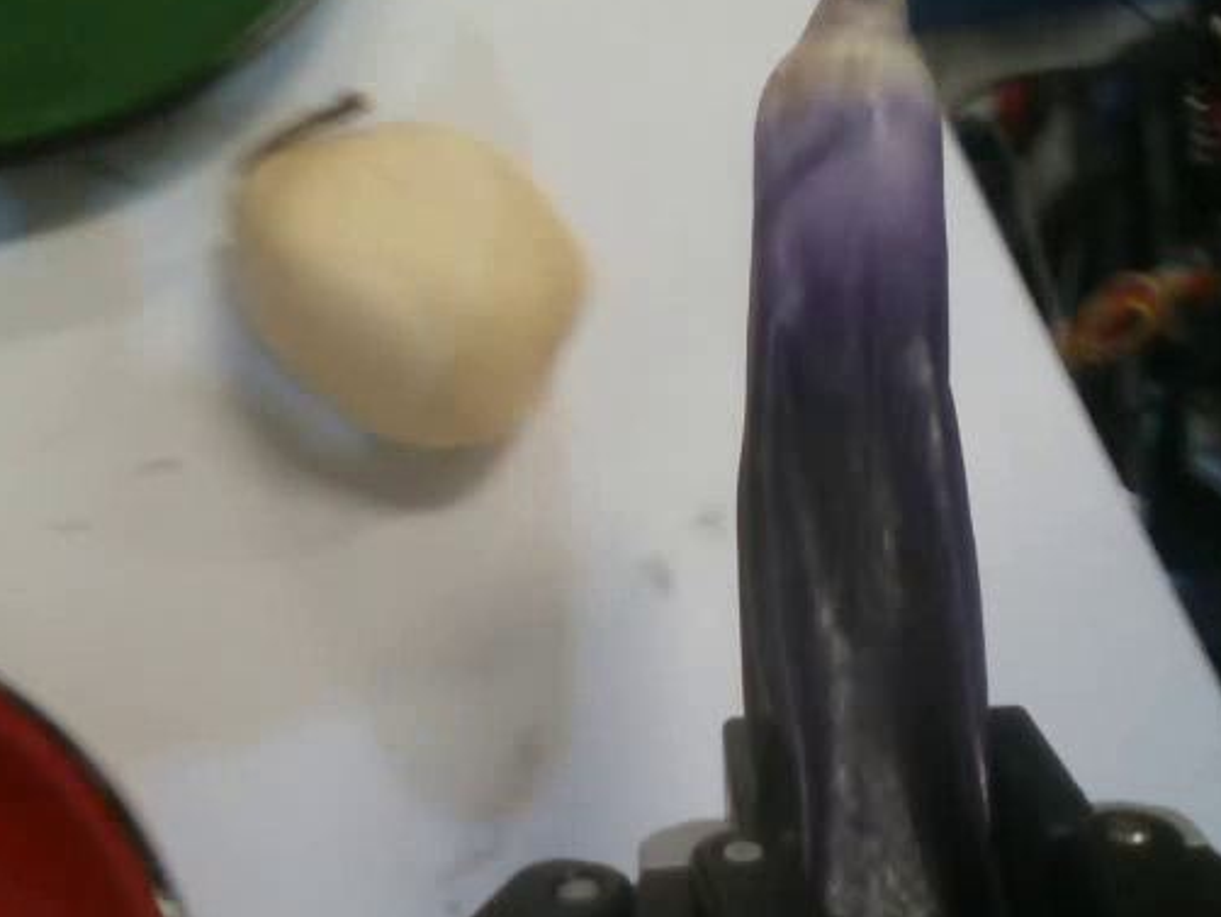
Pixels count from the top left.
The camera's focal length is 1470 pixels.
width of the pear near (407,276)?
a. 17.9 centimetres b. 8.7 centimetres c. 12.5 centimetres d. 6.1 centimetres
b.
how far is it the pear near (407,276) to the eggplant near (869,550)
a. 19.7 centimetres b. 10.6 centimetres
a.
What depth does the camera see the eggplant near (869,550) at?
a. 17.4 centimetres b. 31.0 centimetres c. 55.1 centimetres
a.
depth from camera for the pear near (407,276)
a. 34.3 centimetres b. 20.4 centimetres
a.
